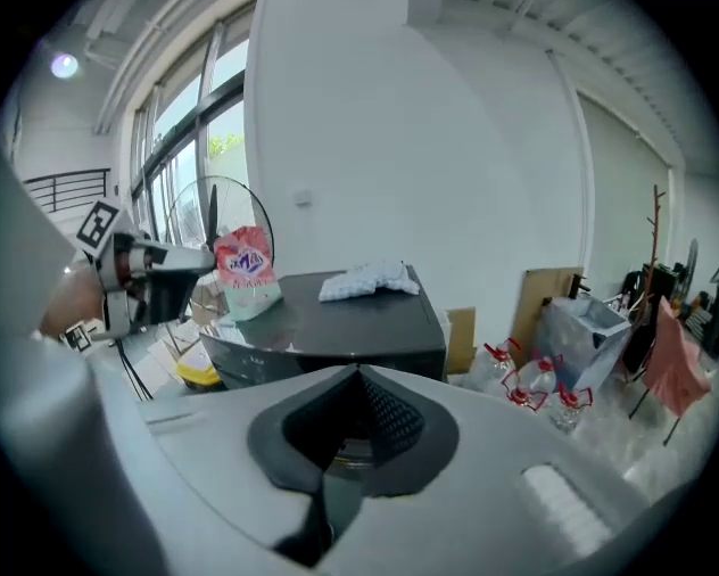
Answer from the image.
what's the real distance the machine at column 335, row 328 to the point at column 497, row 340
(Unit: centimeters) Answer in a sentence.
The point at column 497, row 340 lies at a distance from the machine at column 335, row 328 of about 126.4 centimeters.
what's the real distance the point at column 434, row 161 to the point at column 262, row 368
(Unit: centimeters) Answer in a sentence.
The point at column 262, row 368 lies at a distance from the point at column 434, row 161 of about 107.9 centimeters.
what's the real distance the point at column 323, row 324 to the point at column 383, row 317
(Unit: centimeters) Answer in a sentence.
The point at column 383, row 317 lies at a distance from the point at column 323, row 324 of about 12.6 centimeters.
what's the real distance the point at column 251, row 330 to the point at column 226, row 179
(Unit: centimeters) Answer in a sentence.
The point at column 226, row 179 lies at a distance from the point at column 251, row 330 of about 82.4 centimeters.
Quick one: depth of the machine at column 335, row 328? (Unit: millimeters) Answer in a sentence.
In camera coordinates, the machine at column 335, row 328 has a depth of 332 millimeters.
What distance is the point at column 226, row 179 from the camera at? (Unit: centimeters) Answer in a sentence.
From where the picture was taken, the point at column 226, row 179 is about 64.7 centimeters away.
